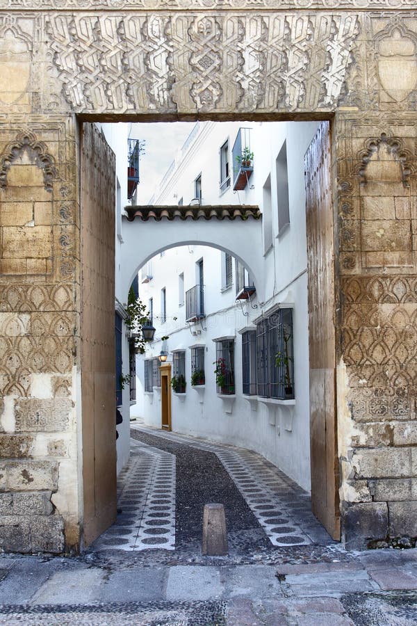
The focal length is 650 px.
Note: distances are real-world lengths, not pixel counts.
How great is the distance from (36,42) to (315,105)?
2411mm

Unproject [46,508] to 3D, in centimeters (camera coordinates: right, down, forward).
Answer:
(-129, 156, 519)

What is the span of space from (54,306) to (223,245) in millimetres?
7191

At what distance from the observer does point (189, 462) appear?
37.7 ft

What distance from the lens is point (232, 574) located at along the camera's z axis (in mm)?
4727

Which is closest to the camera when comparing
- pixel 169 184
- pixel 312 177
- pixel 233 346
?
pixel 312 177

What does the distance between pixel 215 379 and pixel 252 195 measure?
16.2ft

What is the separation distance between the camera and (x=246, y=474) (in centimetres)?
989

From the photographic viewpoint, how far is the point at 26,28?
215 inches

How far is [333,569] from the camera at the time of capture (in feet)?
15.7

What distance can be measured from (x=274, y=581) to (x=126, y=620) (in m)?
1.17

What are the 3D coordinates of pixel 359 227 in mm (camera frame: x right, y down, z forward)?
(1274, -717, 5496)

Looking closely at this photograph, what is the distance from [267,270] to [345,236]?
6.08 meters

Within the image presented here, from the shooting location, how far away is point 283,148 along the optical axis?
10008 millimetres

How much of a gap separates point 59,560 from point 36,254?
8.04 feet

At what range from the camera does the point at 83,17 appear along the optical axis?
17.9 ft

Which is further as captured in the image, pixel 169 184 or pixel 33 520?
pixel 169 184

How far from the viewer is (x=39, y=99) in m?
5.48

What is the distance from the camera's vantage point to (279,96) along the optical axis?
5.55 meters

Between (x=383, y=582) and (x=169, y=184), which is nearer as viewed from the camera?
(x=383, y=582)

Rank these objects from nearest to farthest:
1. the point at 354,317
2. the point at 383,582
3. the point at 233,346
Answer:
the point at 383,582 → the point at 354,317 → the point at 233,346

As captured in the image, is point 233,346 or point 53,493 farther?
point 233,346

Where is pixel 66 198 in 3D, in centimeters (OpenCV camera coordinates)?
(-119, -96, 546)
